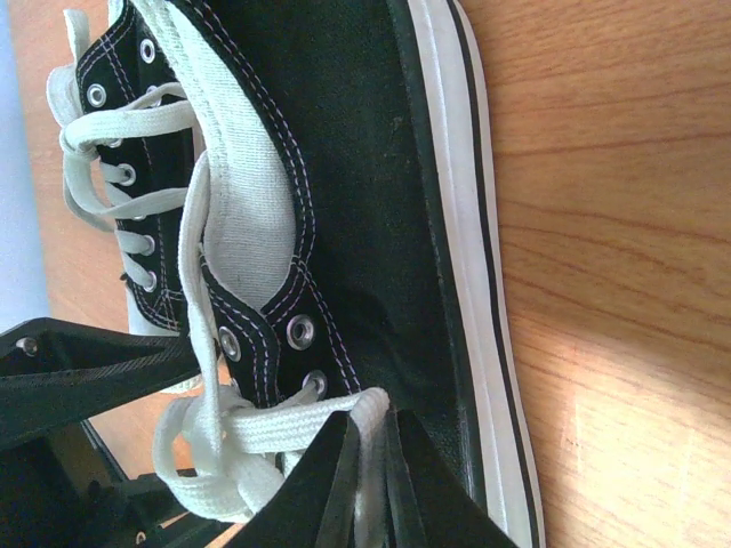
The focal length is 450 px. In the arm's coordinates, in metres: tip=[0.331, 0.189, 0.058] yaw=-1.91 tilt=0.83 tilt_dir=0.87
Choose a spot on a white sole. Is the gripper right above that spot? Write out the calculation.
White sole: pixel (511, 480)
Spot straight below the gripper: (432, 400)
Offset right in the image ~ 0.016 m
Offset up in the image ~ -0.020 m
Image right, in the arm's axes = (cos(yaw), sin(yaw)) = (cos(-1.91), sin(-1.91)) = (-0.333, -0.943)
Image up, in the arm's axes = (-sin(yaw), cos(yaw)) = (0.943, -0.333)
Move = offset right * image right + offset up * image up = 0.016 * (-0.333, -0.943) + (-0.020) * (0.943, -0.333) = (-0.024, -0.008) m
New position = tip + move = (0.331, 0.189) + (-0.024, -0.008) = (0.307, 0.181) m
Distance to move = sqrt((-0.024)**2 + (-0.008)**2) = 0.025 m
Lined up (within 0.02 m)? 0.025 >= 0.02, so no
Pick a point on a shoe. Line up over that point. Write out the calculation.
Shoe: pixel (338, 262)
Spot straight below the gripper: (432, 400)
Offset right in the image ~ -0.030 m
Offset up in the image ~ 0.032 m
Image right, in the arm's axes = (cos(yaw), sin(yaw)) = (cos(-1.91), sin(-1.91)) = (-0.333, -0.943)
Image up, in the arm's axes = (-sin(yaw), cos(yaw)) = (0.943, -0.333)
Move = offset right * image right + offset up * image up = -0.030 * (-0.333, -0.943) + 0.032 * (0.943, -0.333) = (0.040, 0.018) m
New position = tip + move = (0.331, 0.189) + (0.040, 0.018) = (0.371, 0.207) m
Distance to move = sqrt(0.040**2 + 0.018**2) = 0.044 m
Lined up to begin with (within 0.02 m)? 0.044 >= 0.02, so no
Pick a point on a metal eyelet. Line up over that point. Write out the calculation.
Metal eyelet: pixel (300, 328)
Spot straight below the gripper: (432, 400)
Offset right in the image ~ -0.037 m
Offset up in the image ~ 0.014 m
Image right, in the arm's axes = (cos(yaw), sin(yaw)) = (cos(-1.91), sin(-1.91)) = (-0.333, -0.943)
Image up, in the arm's axes = (-sin(yaw), cos(yaw)) = (0.943, -0.333)
Move = offset right * image right + offset up * image up = -0.037 * (-0.333, -0.943) + 0.014 * (0.943, -0.333) = (0.026, 0.030) m
New position = tip + move = (0.331, 0.189) + (0.026, 0.030) = (0.357, 0.219) m
Distance to move = sqrt(0.026**2 + 0.030**2) = 0.040 m
Lined up to begin with (within 0.02 m)? 0.040 >= 0.02, so no
